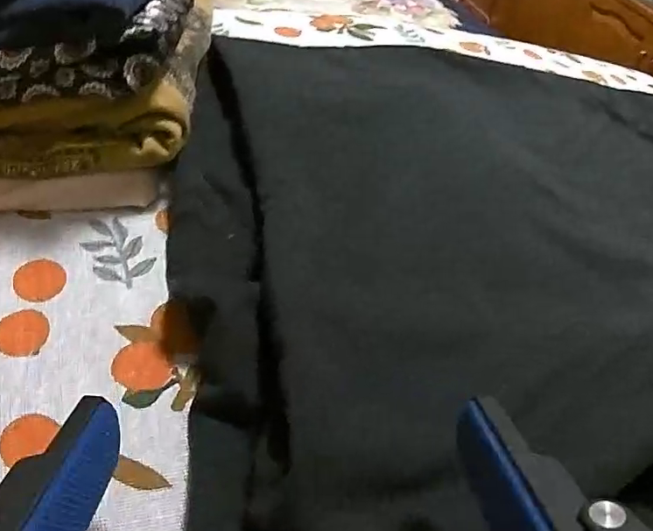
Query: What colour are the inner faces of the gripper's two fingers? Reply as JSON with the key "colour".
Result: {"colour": "blue"}
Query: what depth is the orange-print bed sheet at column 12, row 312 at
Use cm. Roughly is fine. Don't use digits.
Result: Fifteen centimetres.
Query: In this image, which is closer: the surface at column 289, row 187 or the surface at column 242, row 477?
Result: The surface at column 242, row 477.
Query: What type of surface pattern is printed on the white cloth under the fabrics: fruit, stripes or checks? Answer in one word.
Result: Fruit
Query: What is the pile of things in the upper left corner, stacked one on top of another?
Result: It is a stack of folded cloths or clothes.
